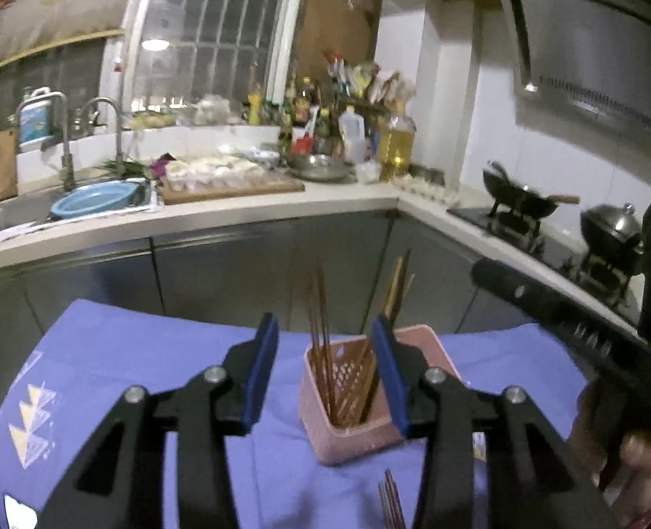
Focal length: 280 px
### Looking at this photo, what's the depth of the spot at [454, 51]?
0.921 metres.

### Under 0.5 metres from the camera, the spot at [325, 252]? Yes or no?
No.

